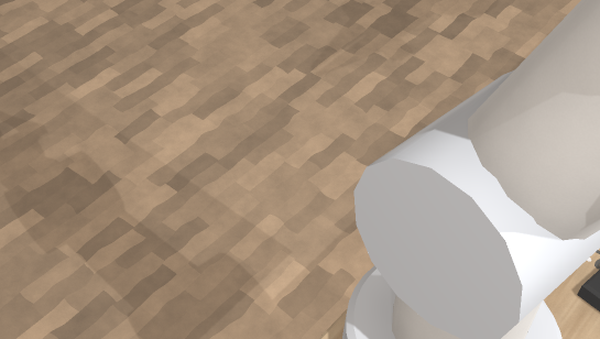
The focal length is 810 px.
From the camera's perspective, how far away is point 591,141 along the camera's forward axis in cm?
28.8

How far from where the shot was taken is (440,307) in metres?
0.376

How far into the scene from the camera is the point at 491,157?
330 millimetres

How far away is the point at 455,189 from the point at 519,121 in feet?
0.122

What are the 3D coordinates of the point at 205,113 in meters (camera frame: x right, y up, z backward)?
(-0.233, 0.137, -1.979)

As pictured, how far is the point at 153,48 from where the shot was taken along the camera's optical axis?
7.037 ft

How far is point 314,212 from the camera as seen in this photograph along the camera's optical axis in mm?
1779

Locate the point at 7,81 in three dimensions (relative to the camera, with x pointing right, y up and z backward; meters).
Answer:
(-0.751, 0.224, -2.020)

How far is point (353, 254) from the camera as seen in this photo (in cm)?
170.6

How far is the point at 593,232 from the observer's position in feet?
1.135

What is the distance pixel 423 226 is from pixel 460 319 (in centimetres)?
4.8

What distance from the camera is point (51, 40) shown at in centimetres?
214.8

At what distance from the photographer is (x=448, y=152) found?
0.341 metres

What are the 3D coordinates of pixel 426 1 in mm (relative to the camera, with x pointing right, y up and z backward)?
(365, 487, -2362)
